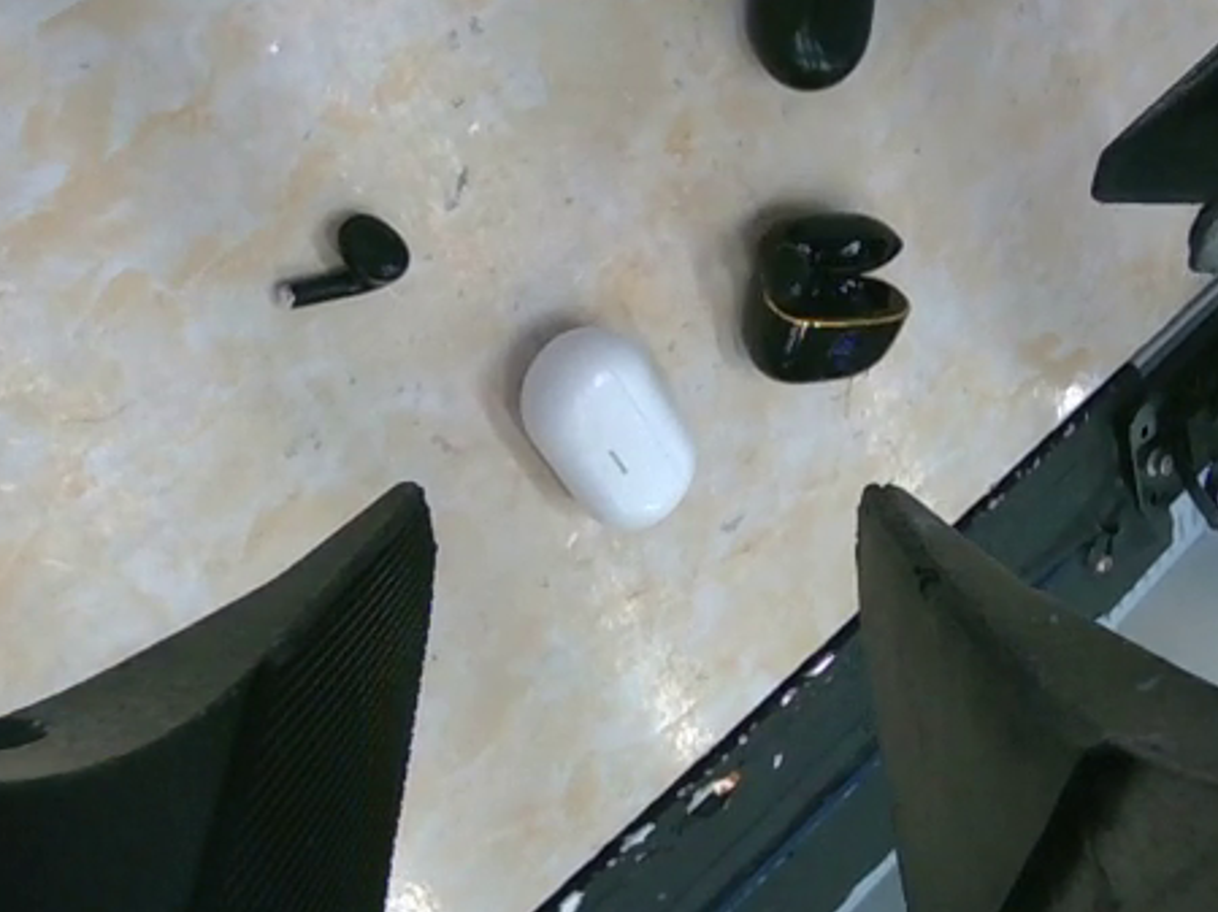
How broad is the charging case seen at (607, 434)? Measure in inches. roughly 1.5 inches
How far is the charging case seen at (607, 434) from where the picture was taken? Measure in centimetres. roughly 32.2 centimetres
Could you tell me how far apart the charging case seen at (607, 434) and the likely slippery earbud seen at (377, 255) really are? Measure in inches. roughly 3.2 inches
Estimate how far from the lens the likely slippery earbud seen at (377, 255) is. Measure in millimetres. roughly 285 millimetres
